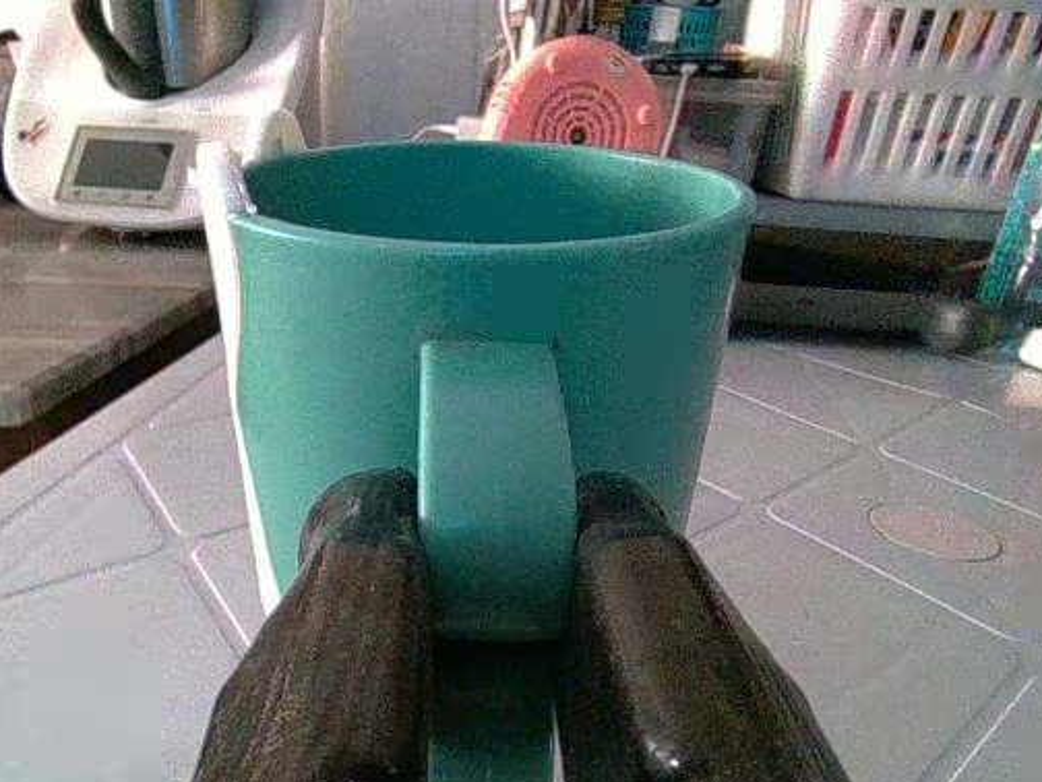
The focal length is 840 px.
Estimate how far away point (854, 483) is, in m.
0.369
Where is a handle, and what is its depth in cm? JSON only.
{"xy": [139, 81], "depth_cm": 77.7}
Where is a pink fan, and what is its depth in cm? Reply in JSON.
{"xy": [579, 92], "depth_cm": 59.2}
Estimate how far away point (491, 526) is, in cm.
7.8
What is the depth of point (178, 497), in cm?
32.7
